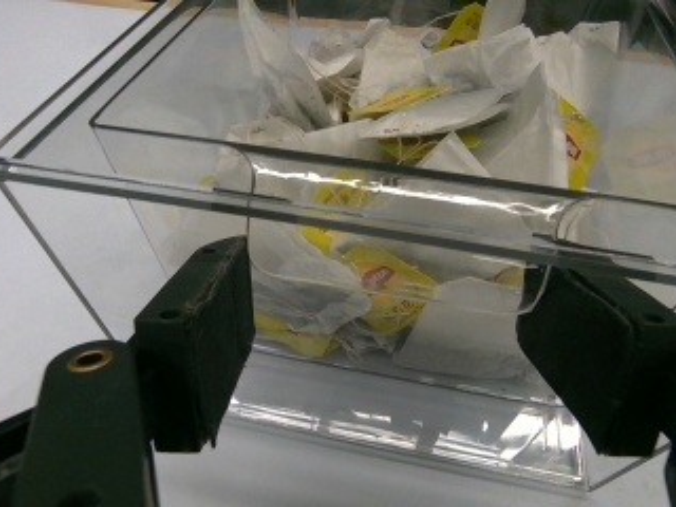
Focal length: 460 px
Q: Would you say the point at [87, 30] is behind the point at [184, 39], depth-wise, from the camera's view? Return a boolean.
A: True
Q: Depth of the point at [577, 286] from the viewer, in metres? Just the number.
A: 0.08
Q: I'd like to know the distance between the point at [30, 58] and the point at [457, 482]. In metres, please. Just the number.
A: 0.38
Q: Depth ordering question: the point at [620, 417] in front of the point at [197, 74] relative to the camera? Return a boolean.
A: True
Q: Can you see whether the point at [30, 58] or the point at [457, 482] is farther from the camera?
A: point at [30, 58]
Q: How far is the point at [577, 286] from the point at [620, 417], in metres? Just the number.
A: 0.02
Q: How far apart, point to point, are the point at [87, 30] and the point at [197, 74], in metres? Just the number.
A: 0.29
